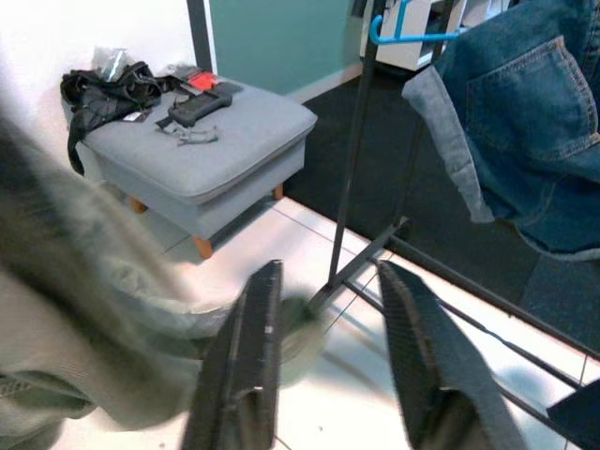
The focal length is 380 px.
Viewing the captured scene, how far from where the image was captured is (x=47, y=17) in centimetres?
89.1

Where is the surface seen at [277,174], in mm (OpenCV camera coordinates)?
(-65, -127, 1078)

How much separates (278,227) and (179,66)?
59.0 cm

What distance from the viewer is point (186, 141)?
908 millimetres

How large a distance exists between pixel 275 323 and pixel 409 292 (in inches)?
1.31

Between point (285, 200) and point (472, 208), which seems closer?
point (472, 208)

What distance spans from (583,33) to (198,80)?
3.245ft

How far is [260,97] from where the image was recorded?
110.9 cm

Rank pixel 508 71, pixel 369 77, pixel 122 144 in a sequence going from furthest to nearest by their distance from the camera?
1. pixel 122 144
2. pixel 369 77
3. pixel 508 71

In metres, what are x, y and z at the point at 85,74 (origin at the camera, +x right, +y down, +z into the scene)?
(-0.548, -0.370, 0.962)

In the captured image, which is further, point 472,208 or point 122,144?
point 122,144

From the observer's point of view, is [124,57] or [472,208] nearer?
[472,208]

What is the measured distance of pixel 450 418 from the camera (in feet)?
0.23

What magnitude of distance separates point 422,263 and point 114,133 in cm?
88.7

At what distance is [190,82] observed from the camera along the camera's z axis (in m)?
1.11

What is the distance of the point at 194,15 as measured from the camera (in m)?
1.17

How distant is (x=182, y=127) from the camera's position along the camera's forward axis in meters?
0.94

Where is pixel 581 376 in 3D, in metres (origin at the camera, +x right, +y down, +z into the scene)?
(0.614, 0.343, 0.829)

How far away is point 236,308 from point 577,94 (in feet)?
1.29

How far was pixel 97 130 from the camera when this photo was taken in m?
0.95

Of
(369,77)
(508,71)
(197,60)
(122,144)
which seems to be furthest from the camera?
(197,60)

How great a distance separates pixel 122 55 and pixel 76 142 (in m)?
0.26

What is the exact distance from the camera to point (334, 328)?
92.0 cm
